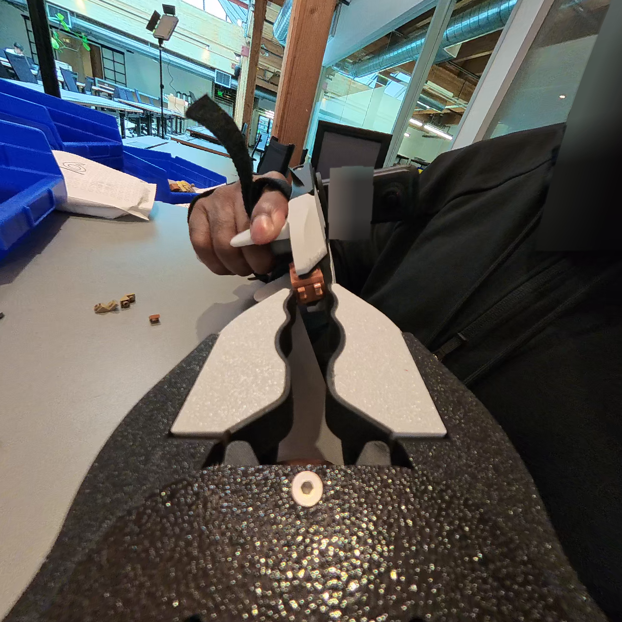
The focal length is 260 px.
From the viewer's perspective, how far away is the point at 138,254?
0.348 meters

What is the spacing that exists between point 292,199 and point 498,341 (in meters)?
0.183

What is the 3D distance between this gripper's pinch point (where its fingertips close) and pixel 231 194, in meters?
0.116

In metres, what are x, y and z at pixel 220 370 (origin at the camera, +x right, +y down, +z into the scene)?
(-0.027, 0.018, 0.079)

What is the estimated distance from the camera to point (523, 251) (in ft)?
0.686

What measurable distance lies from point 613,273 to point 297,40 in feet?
5.717

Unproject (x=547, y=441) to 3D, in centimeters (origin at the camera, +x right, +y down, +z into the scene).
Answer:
(14.6, 8.1, 16.1)

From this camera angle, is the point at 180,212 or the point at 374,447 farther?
the point at 180,212

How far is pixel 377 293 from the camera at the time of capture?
0.346m

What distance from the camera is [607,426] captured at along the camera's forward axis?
146 mm

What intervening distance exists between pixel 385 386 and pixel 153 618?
2.41 inches

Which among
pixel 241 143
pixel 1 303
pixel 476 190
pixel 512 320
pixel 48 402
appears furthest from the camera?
pixel 476 190

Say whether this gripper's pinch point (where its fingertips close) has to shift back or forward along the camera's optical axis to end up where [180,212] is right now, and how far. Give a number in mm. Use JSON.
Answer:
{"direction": "forward", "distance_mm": 396}

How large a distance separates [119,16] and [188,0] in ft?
3.956

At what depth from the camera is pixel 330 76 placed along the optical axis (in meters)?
4.537

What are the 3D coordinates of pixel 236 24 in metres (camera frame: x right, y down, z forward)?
(-1.405, -5.363, 4.890)

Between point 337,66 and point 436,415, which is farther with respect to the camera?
point 337,66

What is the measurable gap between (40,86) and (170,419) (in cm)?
514.1

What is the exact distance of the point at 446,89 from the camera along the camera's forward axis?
3815 millimetres

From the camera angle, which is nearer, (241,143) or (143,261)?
(241,143)

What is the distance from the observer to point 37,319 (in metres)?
0.216

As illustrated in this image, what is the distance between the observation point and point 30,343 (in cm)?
19.6

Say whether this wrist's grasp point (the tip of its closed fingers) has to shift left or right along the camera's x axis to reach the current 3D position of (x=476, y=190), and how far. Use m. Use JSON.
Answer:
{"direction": "right", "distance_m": 0.185}

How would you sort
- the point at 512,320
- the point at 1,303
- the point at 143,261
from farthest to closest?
the point at 143,261 → the point at 1,303 → the point at 512,320

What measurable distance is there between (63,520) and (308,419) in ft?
0.472

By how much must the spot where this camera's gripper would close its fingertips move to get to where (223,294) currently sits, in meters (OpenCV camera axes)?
(-0.109, -0.010, 0.184)

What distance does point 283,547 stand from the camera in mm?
42
